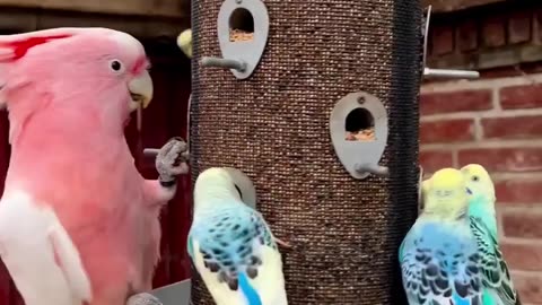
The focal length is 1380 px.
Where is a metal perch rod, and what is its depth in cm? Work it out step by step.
Pixel: (449, 73)
Endpoints: (424, 72), (479, 75)
Span in the image = sqrt((479 - 424)^2 + (75 - 72)^2) = 55 px
Physical span: about 4.3 cm
Depth = focal length * physical span / span in the image = 1380 * 4.3 / 55 = 107.9 cm
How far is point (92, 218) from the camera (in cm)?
102.8
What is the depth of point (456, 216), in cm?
96.7
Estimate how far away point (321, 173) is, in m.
0.983
